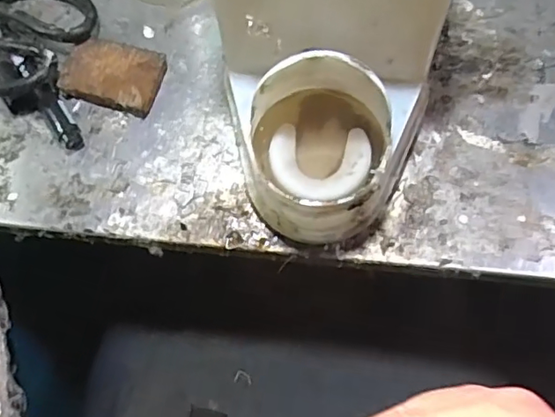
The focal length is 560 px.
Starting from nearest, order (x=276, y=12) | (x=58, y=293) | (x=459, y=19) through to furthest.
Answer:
(x=276, y=12), (x=459, y=19), (x=58, y=293)

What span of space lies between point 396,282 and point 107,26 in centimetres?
45.5

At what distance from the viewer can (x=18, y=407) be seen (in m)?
0.202

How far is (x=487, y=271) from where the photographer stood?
0.370 meters

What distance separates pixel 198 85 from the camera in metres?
0.423

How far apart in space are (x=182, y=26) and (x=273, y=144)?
14.7 centimetres

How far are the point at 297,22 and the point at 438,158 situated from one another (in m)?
0.147

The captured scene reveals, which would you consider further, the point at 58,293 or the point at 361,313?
the point at 361,313

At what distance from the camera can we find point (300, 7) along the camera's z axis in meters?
0.306

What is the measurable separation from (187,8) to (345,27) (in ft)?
0.536

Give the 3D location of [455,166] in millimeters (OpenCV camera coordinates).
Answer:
(126, -30, 393)

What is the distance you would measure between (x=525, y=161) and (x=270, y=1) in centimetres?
21.3

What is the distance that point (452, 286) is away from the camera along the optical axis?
2.204 feet

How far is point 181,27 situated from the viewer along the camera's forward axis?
44.0 centimetres

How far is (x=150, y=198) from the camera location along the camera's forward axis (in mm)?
396

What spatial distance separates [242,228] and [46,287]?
33.7cm

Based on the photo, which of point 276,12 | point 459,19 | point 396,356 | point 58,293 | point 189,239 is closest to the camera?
point 276,12

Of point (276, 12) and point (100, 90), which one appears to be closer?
point (276, 12)

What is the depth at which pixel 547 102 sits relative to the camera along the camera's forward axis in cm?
40.5

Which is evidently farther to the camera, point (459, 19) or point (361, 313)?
point (361, 313)

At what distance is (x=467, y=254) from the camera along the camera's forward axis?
37.4cm

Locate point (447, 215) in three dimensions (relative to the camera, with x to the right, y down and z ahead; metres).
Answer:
(0.117, 0.005, 0.383)

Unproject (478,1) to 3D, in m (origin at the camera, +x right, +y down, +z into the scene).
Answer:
(0.160, -0.164, 0.439)
